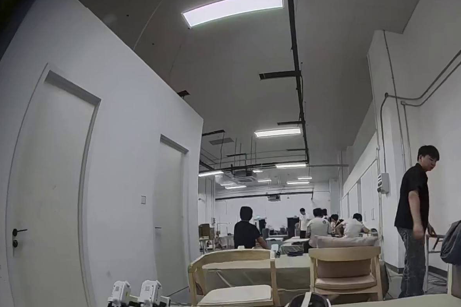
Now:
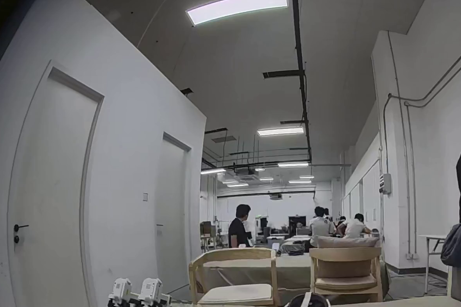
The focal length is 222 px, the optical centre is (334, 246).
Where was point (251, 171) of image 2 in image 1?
[249, 172]
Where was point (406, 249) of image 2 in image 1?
[405, 248]
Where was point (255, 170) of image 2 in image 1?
[253, 172]
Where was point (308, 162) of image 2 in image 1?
[306, 163]
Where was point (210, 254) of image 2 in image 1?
[209, 256]
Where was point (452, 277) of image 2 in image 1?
[452, 275]
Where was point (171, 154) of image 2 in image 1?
[169, 157]
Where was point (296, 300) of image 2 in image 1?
[296, 300]
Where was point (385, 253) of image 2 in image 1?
[385, 252]
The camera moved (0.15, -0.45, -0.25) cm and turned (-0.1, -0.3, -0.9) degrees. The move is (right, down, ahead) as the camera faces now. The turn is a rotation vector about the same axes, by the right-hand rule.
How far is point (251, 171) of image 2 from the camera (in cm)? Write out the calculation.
Same point in image 1: (249, 172)
Lens distortion: too large to triangulate
Depth by eye: about 667.9 cm
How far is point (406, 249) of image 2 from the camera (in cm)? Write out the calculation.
Same point in image 1: (405, 248)
Lens distortion: small
Corrected for the turn = (405, 248) rotated by (0.1, 0.3, 0.9) degrees = (406, 249)
Disparity in x = 406 - 406 = 0 px, too small to triangulate
Depth by eye: about 379.5 cm
